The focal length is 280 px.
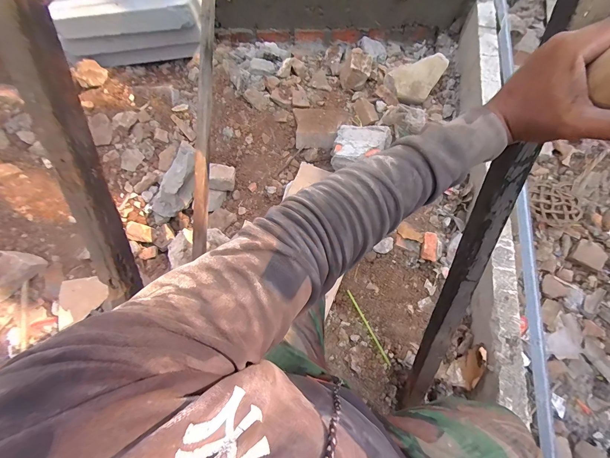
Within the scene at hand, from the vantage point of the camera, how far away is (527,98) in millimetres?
287

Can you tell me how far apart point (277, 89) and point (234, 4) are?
520 mm

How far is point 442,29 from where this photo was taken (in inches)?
55.61

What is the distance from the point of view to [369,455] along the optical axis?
29.9cm

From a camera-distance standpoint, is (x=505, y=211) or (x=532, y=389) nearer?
(x=505, y=211)

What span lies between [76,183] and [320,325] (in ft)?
1.599

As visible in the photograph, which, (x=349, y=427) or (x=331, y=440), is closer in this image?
(x=331, y=440)

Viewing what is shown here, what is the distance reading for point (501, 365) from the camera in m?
0.744

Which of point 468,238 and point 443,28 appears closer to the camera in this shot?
point 468,238

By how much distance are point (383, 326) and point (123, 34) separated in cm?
148.7

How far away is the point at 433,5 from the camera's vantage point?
133.0 centimetres

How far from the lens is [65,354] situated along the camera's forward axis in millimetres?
164

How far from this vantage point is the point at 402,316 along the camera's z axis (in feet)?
2.959

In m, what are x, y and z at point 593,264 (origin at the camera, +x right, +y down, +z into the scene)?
(1.199, 0.146, 1.173)

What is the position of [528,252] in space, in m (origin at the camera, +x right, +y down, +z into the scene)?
(0.851, 0.088, 1.075)

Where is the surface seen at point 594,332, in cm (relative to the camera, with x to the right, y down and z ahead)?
(112.8, 40.3, 110.1)

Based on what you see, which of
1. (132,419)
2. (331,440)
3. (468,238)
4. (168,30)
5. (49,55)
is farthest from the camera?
(168,30)

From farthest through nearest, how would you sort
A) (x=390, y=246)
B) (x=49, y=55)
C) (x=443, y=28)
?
(x=443, y=28) → (x=390, y=246) → (x=49, y=55)

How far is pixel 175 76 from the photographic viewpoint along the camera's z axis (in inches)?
52.60

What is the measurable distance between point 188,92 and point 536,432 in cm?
186.4

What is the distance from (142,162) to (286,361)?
0.959 meters

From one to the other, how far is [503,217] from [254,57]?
1.292m

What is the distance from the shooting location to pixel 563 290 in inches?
45.69
